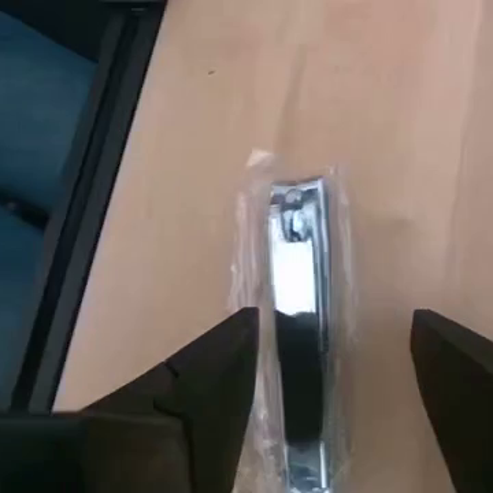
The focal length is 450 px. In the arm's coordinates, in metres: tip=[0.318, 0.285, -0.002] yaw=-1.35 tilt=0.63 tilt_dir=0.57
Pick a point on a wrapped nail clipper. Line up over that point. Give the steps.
Wrapped nail clipper: pixel (296, 296)
Going straight down, the gripper lands at: (348, 325)
Error right in the picture ≈ -0.012 m
Error up in the picture ≈ 0.008 m
Picture right, in the arm's axes = (cos(yaw), sin(yaw)) = (cos(-1.35), sin(-1.35)) = (0.219, -0.976)
Picture up, in the arm's axes = (-sin(yaw), cos(yaw)) = (0.976, 0.219)
Move = error right × picture right + error up × picture up = -0.012 × (0.219, -0.976) + 0.008 × (0.976, 0.219) = (0.005, 0.013) m
Goal = tip + move = (0.318, 0.285) + (0.005, 0.013) = (0.323, 0.298) m
Length of the move = √(0.005² + 0.013²) = 0.014 m
Lined up to begin with (within 0.02 m)? 0.014 < 0.02, so yes
